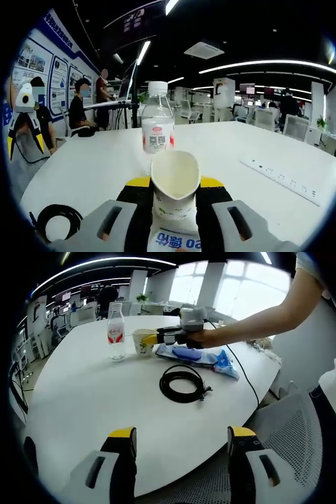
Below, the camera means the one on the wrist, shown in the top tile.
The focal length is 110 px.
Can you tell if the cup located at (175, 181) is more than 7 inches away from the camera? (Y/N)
N
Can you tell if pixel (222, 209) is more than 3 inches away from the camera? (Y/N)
N
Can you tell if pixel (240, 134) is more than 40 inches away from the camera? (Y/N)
N
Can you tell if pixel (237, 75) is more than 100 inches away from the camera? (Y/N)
Y
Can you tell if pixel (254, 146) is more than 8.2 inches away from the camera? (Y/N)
Y
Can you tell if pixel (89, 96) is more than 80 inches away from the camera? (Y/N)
Y
